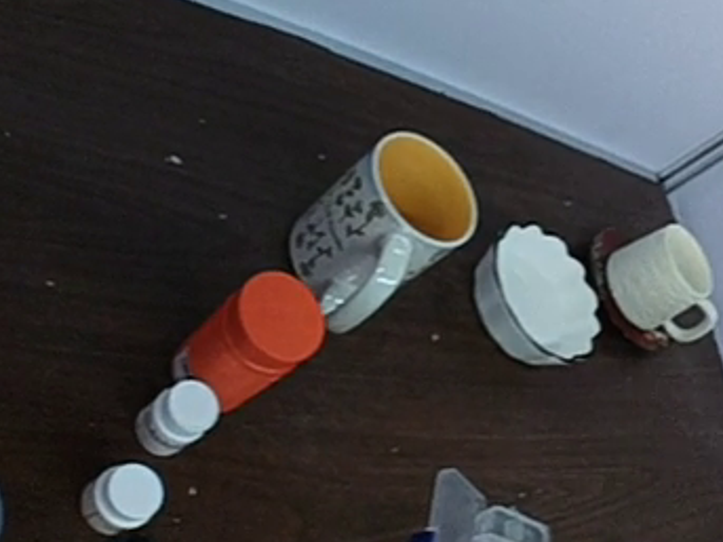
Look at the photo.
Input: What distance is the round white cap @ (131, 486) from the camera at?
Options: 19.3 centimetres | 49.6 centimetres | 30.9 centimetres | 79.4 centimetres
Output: 30.9 centimetres
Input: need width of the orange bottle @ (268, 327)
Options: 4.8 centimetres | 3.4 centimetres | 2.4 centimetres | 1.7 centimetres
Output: 4.8 centimetres
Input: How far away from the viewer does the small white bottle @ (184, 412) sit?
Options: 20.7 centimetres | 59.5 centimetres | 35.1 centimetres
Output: 35.1 centimetres
